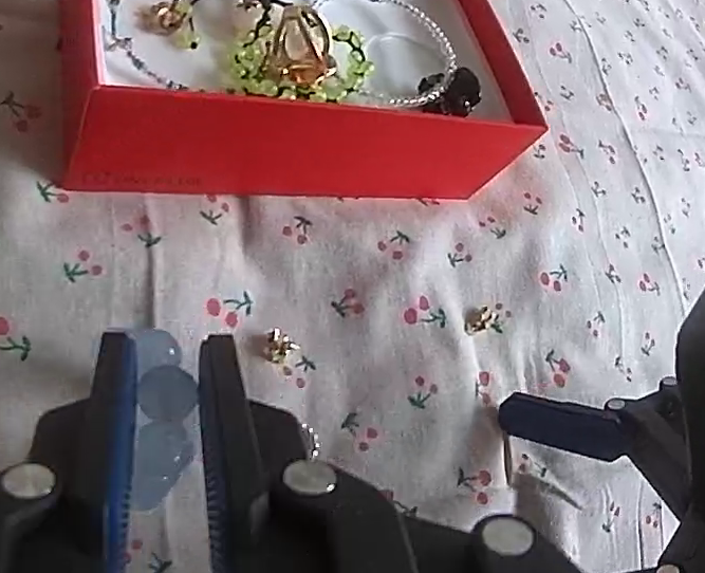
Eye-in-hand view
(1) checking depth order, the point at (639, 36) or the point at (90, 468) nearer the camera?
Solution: the point at (90, 468)
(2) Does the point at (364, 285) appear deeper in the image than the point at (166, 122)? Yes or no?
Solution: yes
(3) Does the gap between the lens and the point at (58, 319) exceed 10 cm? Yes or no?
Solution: yes
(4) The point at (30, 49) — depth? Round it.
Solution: 20 cm
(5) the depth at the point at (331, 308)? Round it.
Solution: 24 cm
